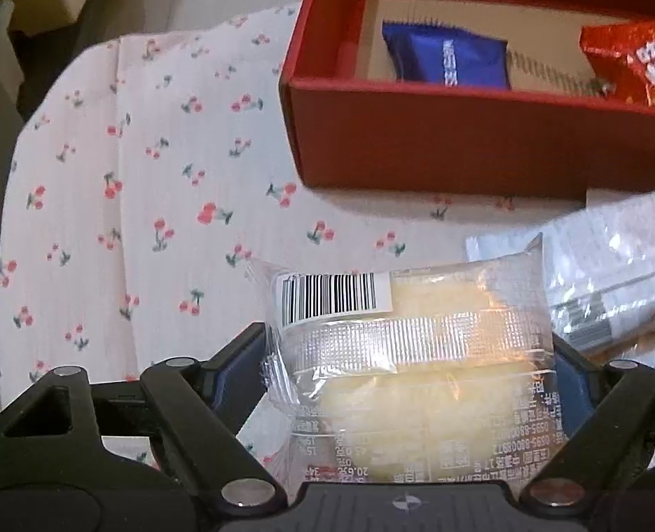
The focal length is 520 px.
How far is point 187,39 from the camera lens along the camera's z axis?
338 millimetres

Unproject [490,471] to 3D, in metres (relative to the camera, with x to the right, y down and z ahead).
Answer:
(0.037, 0.049, 0.113)

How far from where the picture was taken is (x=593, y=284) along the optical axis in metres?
0.196

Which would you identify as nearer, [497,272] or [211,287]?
[497,272]

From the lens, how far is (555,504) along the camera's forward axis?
56 millimetres

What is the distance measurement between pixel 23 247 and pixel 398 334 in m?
0.220

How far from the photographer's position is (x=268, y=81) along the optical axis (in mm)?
305

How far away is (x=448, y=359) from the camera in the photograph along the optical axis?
11.9 cm

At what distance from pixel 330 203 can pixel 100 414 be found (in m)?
0.182

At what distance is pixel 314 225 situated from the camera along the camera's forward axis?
25.4 cm

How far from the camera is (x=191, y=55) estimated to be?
1.040ft

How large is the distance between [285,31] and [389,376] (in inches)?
10.86

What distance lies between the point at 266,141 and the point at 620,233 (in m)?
0.188

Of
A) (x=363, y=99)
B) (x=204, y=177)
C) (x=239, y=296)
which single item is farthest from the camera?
(x=204, y=177)

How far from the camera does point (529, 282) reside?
0.425 feet

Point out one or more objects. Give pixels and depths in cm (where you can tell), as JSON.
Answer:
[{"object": "red snack packet", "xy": [646, 67], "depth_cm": 25.4}, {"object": "clear-wrapped pale yellow cake", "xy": [407, 346]}, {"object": "cloth", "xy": [141, 193], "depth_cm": 27.2}, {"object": "blue snack packet", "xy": [448, 56], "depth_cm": 28.1}, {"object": "open red box", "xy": [547, 151], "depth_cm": 21.5}]

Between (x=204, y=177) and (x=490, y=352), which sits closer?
(x=490, y=352)

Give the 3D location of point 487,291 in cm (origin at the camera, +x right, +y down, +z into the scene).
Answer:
(4.0, 0.7, 12.7)
